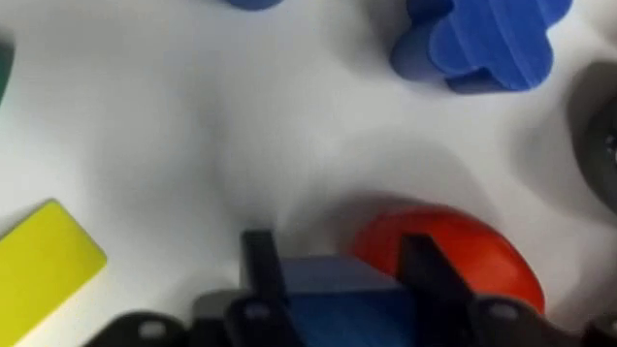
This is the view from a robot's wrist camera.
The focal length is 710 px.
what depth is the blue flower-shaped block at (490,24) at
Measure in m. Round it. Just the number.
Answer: 0.21
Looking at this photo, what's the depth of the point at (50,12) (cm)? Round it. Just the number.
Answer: 23
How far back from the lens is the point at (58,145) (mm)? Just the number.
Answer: 233
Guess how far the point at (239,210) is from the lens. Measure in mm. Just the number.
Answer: 245
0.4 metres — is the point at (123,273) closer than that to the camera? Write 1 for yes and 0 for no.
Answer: 1
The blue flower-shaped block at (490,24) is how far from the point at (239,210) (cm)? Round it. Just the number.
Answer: 10
